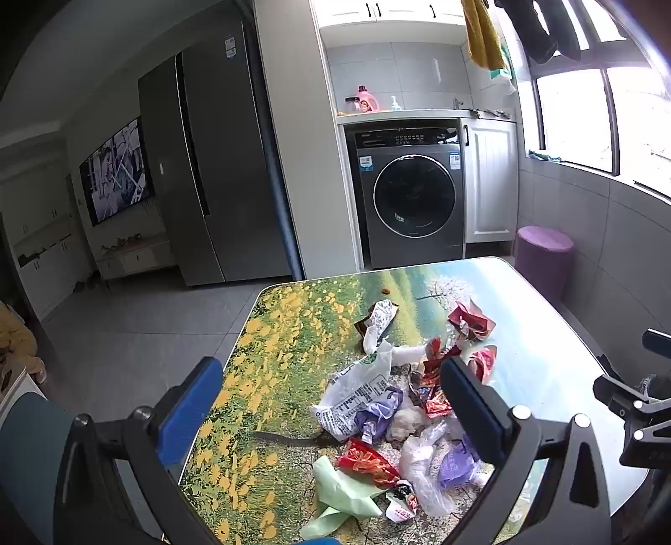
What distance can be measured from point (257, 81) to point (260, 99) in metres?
0.115

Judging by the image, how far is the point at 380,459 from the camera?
20.4 centimetres

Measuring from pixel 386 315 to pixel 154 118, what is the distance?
6.094 feet

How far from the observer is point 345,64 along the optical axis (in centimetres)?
144.4

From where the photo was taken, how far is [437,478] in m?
0.175

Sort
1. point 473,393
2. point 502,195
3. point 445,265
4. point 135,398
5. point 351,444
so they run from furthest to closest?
point 502,195 > point 135,398 > point 445,265 > point 351,444 > point 473,393

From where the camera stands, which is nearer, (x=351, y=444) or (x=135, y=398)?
(x=351, y=444)

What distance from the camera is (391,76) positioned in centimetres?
145.7

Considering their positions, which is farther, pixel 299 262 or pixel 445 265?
pixel 299 262

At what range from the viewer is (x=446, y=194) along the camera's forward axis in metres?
1.292

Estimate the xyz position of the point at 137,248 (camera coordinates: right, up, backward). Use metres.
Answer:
(-1.963, 0.344, -2.046)

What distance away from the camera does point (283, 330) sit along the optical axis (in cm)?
45.1

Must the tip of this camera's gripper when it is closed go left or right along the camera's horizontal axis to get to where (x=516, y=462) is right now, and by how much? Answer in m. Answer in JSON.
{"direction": "right", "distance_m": 0.046}

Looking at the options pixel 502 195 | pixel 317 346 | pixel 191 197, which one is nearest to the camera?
pixel 317 346

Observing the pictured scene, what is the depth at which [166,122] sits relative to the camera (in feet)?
3.809

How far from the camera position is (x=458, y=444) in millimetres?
199

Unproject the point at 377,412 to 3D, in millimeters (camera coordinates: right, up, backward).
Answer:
(47, -135, -240)

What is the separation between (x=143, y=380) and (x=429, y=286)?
1.385m

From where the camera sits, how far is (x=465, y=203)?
130.9cm

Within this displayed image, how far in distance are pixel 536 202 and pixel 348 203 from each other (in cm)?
111.3

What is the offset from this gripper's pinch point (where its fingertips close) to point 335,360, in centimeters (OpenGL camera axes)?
(0.5, -8.0, -23.7)

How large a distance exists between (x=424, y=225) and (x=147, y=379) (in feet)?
5.723

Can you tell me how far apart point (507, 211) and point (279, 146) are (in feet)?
4.679

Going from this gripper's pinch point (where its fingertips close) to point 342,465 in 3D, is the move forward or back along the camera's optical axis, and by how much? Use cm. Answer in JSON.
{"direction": "forward", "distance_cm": 8.1}

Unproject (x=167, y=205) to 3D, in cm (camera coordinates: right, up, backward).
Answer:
(-114.1, 53.4, -146.0)

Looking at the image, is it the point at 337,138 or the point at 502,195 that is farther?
the point at 502,195

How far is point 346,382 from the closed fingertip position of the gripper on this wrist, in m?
0.170
